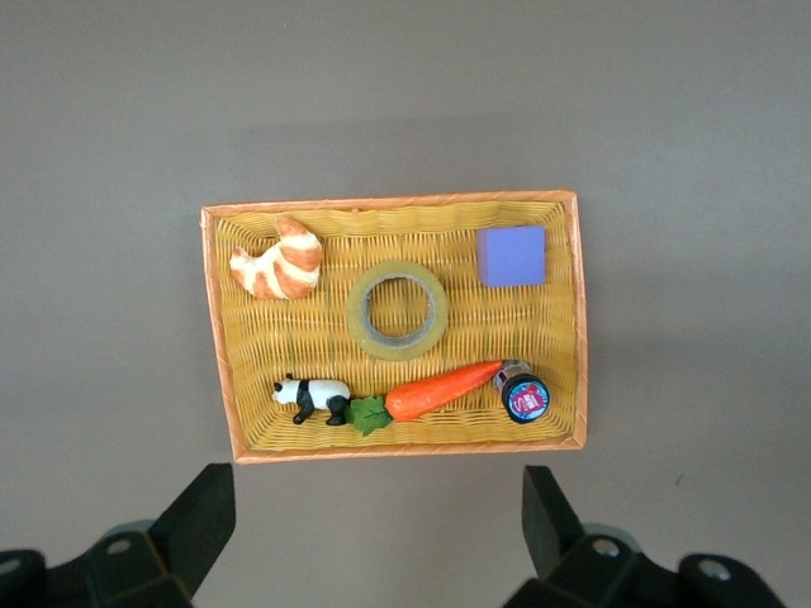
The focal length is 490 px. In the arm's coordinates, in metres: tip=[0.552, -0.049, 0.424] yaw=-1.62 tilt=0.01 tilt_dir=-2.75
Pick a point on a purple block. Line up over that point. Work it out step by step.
Purple block: at (511, 260)
Going straight down, the gripper lands at: (399, 326)
Offset right in the picture ≈ 0.119 m
Offset up in the picture ≈ 0.077 m
Picture right, in the arm's axes = (cos(yaw), sin(yaw)) = (cos(-1.62), sin(-1.62)) = (-0.049, -0.999)
Picture up, in the arm's axes = (-sin(yaw), cos(yaw)) = (0.999, -0.049)
Move = offset right · picture right + offset up · picture up = 0.119 · (-0.049, -0.999) + 0.077 · (0.999, -0.049) = (0.071, -0.123) m
Goal = tip + move = (0.552, -0.049) + (0.071, -0.123) = (0.623, -0.172) m
Distance to move = √(0.071² + (-0.123)²) = 0.142 m
Lined up already (within 0.02 m)? 0.142 ≥ 0.02, so no
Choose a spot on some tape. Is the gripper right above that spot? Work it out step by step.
Tape: at (384, 347)
Going straight down, the gripper lands at: (399, 326)
Offset right in the picture ≈ -0.016 m
Offset up in the picture ≈ -0.017 m
Picture right, in the arm's axes = (cos(yaw), sin(yaw)) = (cos(-1.62), sin(-1.62)) = (-0.049, -0.999)
Picture up, in the arm's axes = (-sin(yaw), cos(yaw)) = (0.999, -0.049)
Move = offset right · picture right + offset up · picture up = -0.016 · (-0.049, -0.999) + (-0.017) · (0.999, -0.049) = (-0.016, 0.017) m
Goal = tip + move = (0.552, -0.049) + (-0.016, 0.017) = (0.536, -0.032) m
Distance to move = √((-0.016)² + 0.017²) = 0.023 m
Lined up (within 0.02 m)? 0.023 ≥ 0.02, so no
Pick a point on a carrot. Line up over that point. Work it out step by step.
Carrot: at (412, 399)
Going straight down, the gripper lands at: (399, 326)
Offset right in the picture ≈ 0.014 m
Offset up in the picture ≈ -0.080 m
Picture right, in the arm's axes = (cos(yaw), sin(yaw)) = (cos(-1.62), sin(-1.62)) = (-0.049, -0.999)
Picture up, in the arm's axes = (-sin(yaw), cos(yaw)) = (0.999, -0.049)
Move = offset right · picture right + offset up · picture up = 0.014 · (-0.049, -0.999) + (-0.080) · (0.999, -0.049) = (-0.081, -0.010) m
Goal = tip + move = (0.552, -0.049) + (-0.081, -0.010) = (0.471, -0.059) m
Distance to move = √((-0.081)² + (-0.010)²) = 0.082 m
Lined up already (within 0.02 m)? 0.082 ≥ 0.02, so no
